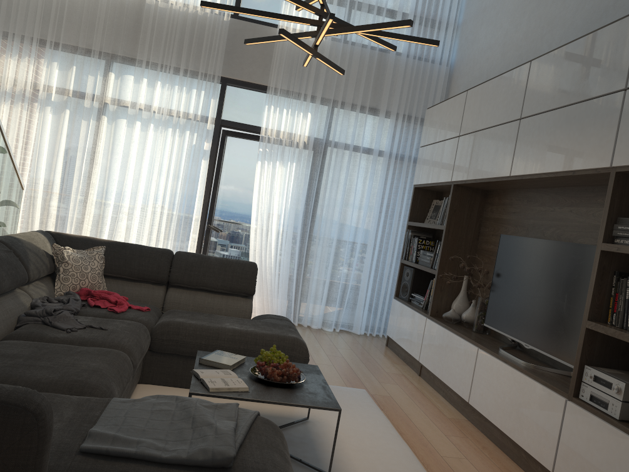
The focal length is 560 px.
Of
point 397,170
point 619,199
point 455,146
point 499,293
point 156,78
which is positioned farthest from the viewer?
point 397,170

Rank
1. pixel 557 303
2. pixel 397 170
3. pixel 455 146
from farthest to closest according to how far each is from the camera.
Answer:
pixel 397 170 > pixel 455 146 > pixel 557 303

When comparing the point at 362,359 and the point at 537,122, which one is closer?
the point at 537,122

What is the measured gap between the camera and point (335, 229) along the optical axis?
5.96 m

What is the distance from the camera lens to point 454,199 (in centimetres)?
472

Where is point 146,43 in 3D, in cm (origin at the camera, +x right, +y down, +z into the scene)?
(-168, -192, 554)

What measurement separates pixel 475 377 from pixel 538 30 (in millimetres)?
2737

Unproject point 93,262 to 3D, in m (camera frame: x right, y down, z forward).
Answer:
(-1.54, 0.19, 3.88)

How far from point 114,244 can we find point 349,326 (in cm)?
289

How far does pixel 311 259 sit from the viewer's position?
5979 millimetres

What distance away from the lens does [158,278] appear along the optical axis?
4.06m

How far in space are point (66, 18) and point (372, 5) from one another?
307 centimetres

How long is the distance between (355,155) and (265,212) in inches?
45.9

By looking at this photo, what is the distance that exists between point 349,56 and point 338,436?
4.18 metres

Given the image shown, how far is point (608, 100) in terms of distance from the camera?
286 centimetres

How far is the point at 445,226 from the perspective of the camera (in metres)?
4.72

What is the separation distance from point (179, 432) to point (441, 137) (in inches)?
158

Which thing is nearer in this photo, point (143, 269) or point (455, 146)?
point (143, 269)

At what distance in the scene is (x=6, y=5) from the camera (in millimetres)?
5310

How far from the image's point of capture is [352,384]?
420 centimetres

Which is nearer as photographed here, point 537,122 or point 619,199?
point 619,199

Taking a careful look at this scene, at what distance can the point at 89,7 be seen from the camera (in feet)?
17.8

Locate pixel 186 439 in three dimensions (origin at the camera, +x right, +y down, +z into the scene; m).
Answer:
(-0.40, 0.64, 1.75)
